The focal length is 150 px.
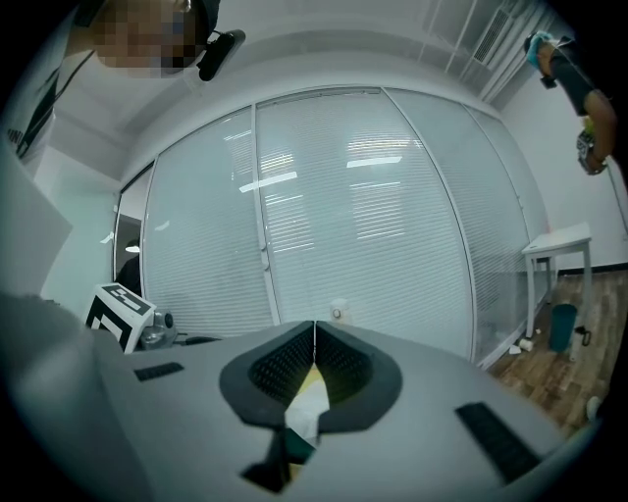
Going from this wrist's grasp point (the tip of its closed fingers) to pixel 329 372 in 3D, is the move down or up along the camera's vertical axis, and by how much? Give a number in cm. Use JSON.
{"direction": "down", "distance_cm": 2.3}

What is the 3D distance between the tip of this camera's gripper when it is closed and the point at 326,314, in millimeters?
537

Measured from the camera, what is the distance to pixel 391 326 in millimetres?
566

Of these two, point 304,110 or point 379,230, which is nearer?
point 379,230

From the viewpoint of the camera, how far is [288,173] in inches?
26.86

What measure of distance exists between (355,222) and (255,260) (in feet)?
1.564

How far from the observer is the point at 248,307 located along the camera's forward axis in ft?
1.994

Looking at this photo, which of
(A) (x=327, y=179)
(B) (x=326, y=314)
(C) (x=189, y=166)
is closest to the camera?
(B) (x=326, y=314)

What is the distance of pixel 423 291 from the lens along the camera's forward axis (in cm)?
57.6

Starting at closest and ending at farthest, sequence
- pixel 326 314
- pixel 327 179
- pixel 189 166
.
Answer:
pixel 326 314
pixel 327 179
pixel 189 166

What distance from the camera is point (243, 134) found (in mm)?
739

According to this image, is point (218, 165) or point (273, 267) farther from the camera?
point (218, 165)

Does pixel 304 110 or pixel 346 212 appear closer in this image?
pixel 346 212

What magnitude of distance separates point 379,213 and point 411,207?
178mm

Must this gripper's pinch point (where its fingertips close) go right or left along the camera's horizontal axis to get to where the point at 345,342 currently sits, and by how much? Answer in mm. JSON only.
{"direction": "right", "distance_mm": 23}

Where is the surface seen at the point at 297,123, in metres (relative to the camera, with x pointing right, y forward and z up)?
(-0.100, 0.727, 0.749)

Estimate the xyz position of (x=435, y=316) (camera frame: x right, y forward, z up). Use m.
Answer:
(0.581, 0.557, -0.330)

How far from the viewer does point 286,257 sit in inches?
24.83

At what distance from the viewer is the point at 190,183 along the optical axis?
0.716 metres

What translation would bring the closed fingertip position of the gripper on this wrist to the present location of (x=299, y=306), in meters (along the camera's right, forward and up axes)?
(-0.056, 0.494, -0.197)

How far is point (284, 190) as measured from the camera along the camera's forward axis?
26.42 inches

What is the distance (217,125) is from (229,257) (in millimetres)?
1004

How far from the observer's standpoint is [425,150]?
0.657 meters

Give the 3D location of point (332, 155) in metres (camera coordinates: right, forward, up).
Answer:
(0.090, 0.682, 0.474)

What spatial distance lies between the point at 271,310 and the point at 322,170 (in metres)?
0.694

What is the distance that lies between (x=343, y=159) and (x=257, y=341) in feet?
2.646

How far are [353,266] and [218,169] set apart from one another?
911 mm
